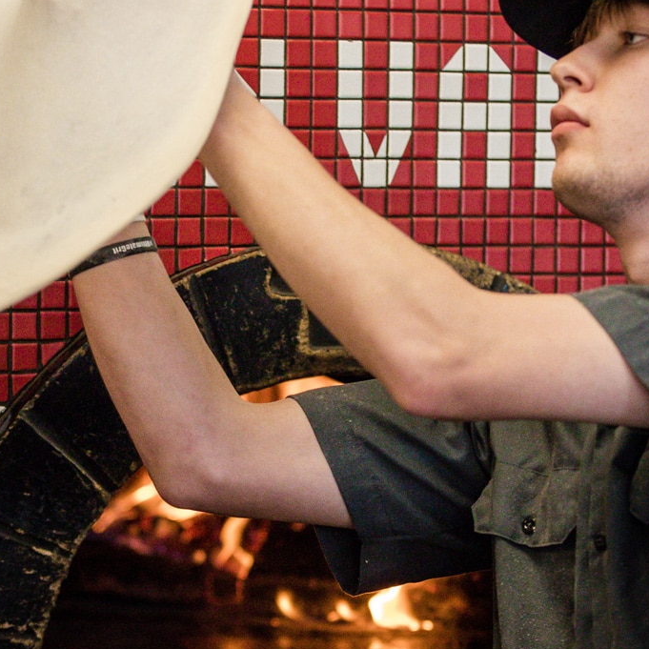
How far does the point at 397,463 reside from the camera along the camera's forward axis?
1.57m

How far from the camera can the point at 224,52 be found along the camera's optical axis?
942mm

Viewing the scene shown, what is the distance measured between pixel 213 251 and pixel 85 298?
96 centimetres

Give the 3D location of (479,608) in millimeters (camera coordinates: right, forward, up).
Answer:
(377, 2623, -690)

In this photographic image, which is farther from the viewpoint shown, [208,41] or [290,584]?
[290,584]

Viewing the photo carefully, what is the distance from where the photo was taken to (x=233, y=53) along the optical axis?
949 mm

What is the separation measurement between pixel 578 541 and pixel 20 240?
87cm

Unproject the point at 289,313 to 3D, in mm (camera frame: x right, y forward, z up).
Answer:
(-74, 2262, 24)

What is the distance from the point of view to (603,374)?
1100 millimetres

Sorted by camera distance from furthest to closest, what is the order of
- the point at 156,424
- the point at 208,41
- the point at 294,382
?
the point at 294,382 → the point at 156,424 → the point at 208,41

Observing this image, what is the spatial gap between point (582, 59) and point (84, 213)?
2.97ft

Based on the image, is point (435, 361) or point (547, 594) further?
point (547, 594)

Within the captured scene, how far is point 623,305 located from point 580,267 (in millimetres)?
1367

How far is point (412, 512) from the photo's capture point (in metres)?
1.59

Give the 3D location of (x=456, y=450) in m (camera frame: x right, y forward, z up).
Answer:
(0.20, 1.61, -0.19)

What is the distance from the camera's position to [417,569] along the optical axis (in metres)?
1.64

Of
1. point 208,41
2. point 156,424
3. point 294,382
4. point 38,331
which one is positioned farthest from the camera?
point 294,382

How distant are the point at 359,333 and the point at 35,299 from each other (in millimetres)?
1312

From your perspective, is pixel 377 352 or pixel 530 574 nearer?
pixel 377 352

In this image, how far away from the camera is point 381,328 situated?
3.45ft

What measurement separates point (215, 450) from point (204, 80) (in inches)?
24.7

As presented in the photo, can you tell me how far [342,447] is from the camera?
1559 mm

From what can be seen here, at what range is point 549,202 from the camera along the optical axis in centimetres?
245
